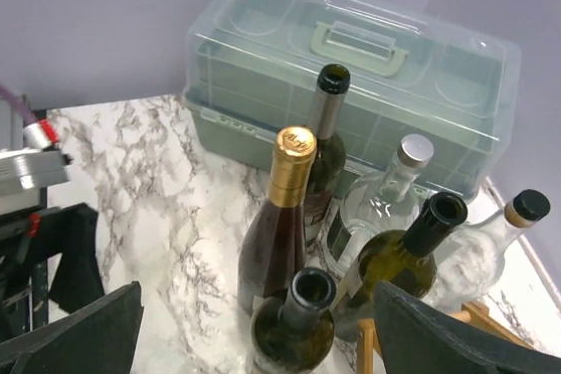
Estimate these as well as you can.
Is it true that the silver cap at column 414, row 151 is anywhere but the left half of the image?
=> yes
Suppose the wrist-camera picture is spun 180 degrees. Of the wine bottle at column 396, row 256 or the silver cap at column 414, row 151, which ends up closer to the image's bottom?
=> the silver cap
